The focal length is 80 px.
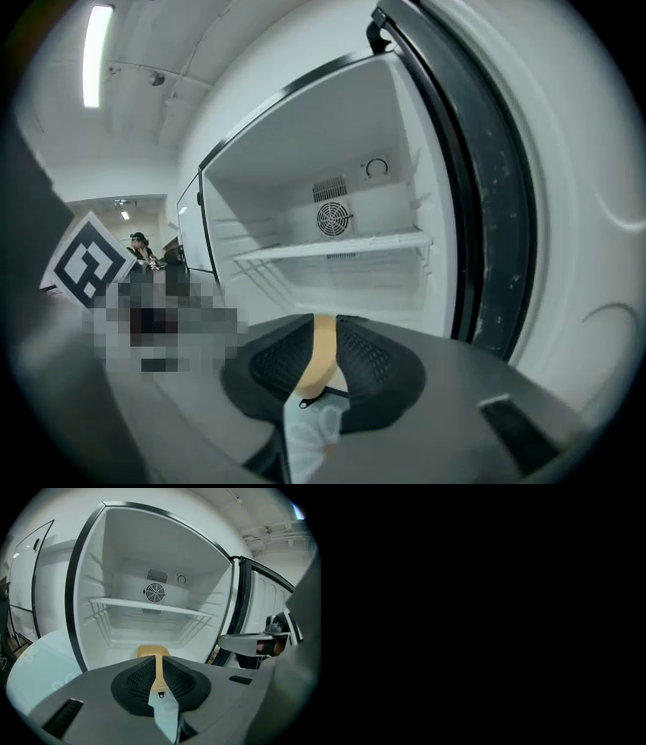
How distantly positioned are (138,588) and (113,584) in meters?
0.100

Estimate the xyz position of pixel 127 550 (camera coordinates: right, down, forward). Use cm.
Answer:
(-11.6, -22.6, 20.7)

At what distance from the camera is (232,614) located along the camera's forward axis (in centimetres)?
18.4

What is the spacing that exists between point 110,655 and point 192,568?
478 millimetres

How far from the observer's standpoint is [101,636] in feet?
0.652

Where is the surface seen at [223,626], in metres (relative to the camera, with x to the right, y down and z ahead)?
(0.204, 0.033, 0.208)

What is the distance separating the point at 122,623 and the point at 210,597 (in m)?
0.370

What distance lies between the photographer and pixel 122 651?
286 mm

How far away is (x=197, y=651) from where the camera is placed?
292 mm

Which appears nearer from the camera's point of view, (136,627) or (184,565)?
(184,565)

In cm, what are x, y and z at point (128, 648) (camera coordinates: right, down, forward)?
(-13.8, 13.9, 30.6)

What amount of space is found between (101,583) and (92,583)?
0.144ft

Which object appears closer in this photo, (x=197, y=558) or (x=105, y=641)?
(x=197, y=558)

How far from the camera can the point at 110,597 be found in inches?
9.80

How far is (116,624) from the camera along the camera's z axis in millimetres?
309

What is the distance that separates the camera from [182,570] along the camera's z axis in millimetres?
314

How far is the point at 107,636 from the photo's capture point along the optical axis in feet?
0.825

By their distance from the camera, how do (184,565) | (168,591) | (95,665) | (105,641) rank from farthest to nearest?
(168,591) > (184,565) > (105,641) > (95,665)

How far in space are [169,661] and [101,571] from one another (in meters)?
0.235

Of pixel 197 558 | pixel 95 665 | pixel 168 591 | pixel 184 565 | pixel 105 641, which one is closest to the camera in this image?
pixel 95 665

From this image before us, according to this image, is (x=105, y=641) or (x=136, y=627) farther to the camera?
(x=136, y=627)

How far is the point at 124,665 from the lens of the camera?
0.064 meters

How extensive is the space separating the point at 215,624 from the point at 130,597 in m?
0.338
